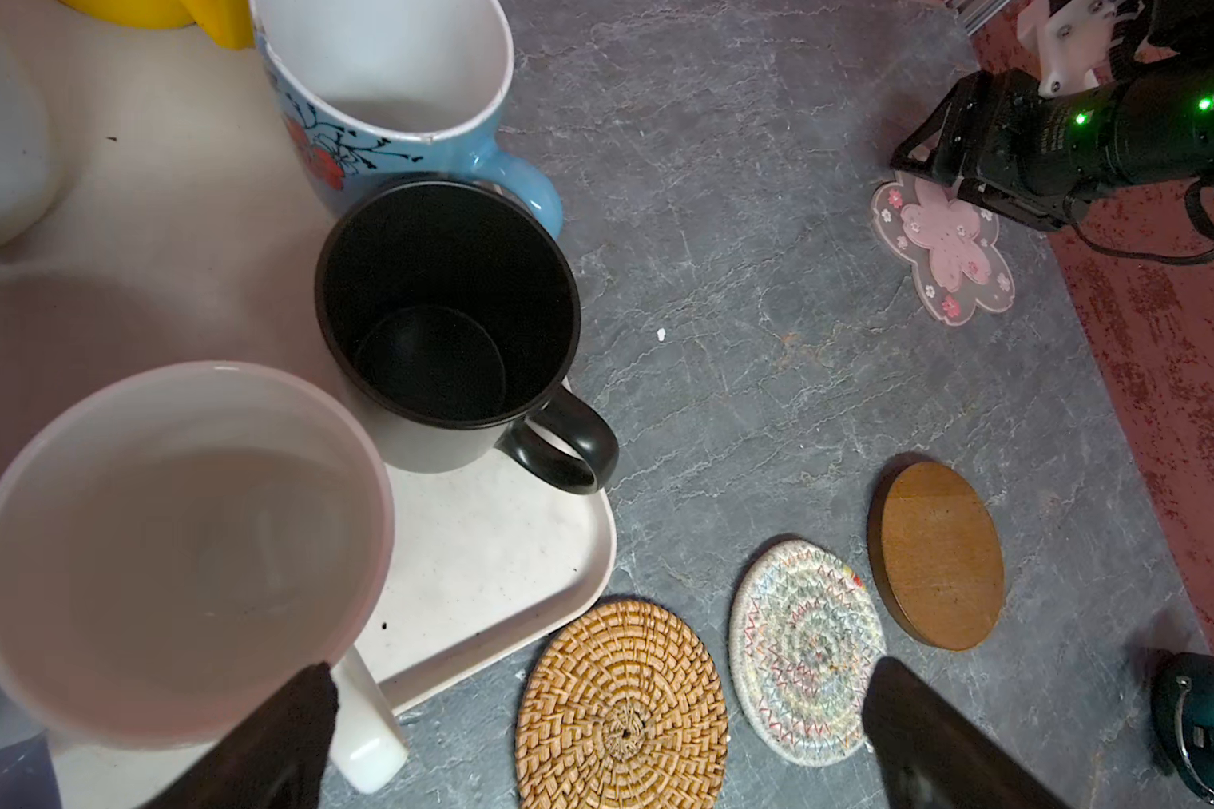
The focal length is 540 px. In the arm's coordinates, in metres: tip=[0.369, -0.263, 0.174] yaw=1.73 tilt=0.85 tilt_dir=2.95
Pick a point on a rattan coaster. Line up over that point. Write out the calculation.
Rattan coaster: at (624, 722)
Where the gripper would land: (457, 624)
Error right in the picture ~ 0.079 m
Error up in the picture ~ -0.041 m
Picture right, in the arm's axes = (cos(yaw), sin(yaw)) = (cos(1.73), sin(1.73)) = (-0.159, 0.987)
Picture up, in the arm's axes = (-sin(yaw), cos(yaw)) = (-0.987, -0.159)
Move = error right * picture right + error up * picture up = 0.079 * (-0.159, 0.987) + (-0.041) * (-0.987, -0.159) = (0.028, 0.084) m
New position = tip + move = (0.369, -0.263) + (0.028, 0.084) = (0.397, -0.179) m
Distance to move = sqrt(0.028**2 + 0.084**2) = 0.089 m
Lined up to begin with (within 0.02 m)? 0.089 >= 0.02, so no
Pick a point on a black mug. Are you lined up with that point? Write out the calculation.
Black mug: at (443, 286)
Where the gripper would land: (457, 624)
Error right in the picture ~ -0.021 m
Error up in the picture ~ 0.136 m
Picture right, in the arm's axes = (cos(yaw), sin(yaw)) = (cos(1.73), sin(1.73)) = (-0.159, 0.987)
Picture up, in the arm's axes = (-sin(yaw), cos(yaw)) = (-0.987, -0.159)
Move = error right * picture right + error up * picture up = -0.021 * (-0.159, 0.987) + 0.136 * (-0.987, -0.159) = (-0.131, -0.042) m
New position = tip + move = (0.369, -0.263) + (-0.131, -0.042) = (0.238, -0.305) m
Distance to move = sqrt((-0.131)**2 + (-0.042)**2) = 0.138 m
Lined up (within 0.02 m)? 0.138 >= 0.02, so no
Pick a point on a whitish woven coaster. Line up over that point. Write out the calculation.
Whitish woven coaster: at (806, 632)
Where the gripper would land: (457, 624)
Error right in the picture ~ 0.189 m
Error up in the picture ~ -0.009 m
Picture right, in the arm's axes = (cos(yaw), sin(yaw)) = (cos(1.73), sin(1.73)) = (-0.159, 0.987)
Picture up, in the arm's axes = (-sin(yaw), cos(yaw)) = (-0.987, -0.159)
Move = error right * picture right + error up * picture up = 0.189 * (-0.159, 0.987) + (-0.009) * (-0.987, -0.159) = (-0.021, 0.188) m
New position = tip + move = (0.369, -0.263) + (-0.021, 0.188) = (0.348, -0.075) m
Distance to move = sqrt((-0.021)**2 + 0.188**2) = 0.189 m
Lined up to begin with (within 0.02 m)? 0.189 >= 0.02, so no
